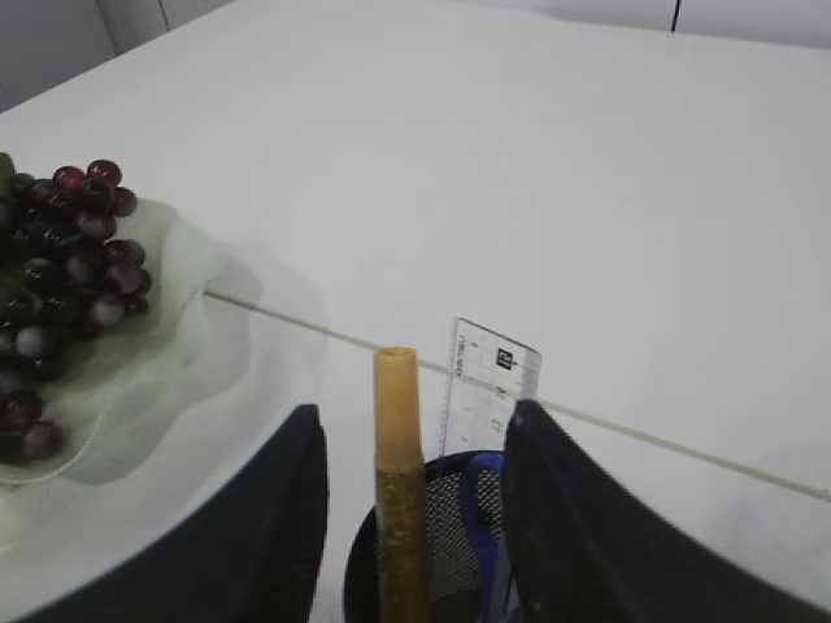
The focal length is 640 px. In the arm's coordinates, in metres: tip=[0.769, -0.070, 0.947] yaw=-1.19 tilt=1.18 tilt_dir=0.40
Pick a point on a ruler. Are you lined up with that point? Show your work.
Ruler: at (484, 384)
Where the gripper would land if it went straight down: (420, 568)
Error right in the image ≈ 0.022 m
Error up in the image ≈ 0.043 m
Image right, in the arm's axes = (cos(yaw), sin(yaw)) = (cos(-1.19), sin(-1.19)) = (0.372, -0.928)
Image up, in the arm's axes = (-sin(yaw), cos(yaw)) = (0.928, 0.372)
Move = error right × image right + error up × image up = 0.022 × (0.372, -0.928) + 0.043 × (0.928, 0.372) = (0.048, -0.004) m
New position = tip + move = (0.769, -0.070) + (0.048, -0.004) = (0.817, -0.074) m
Distance to move = √(0.048² + (-0.004)²) = 0.048 m
Lined up (within 0.02 m)? 0.048 ≥ 0.02, so no
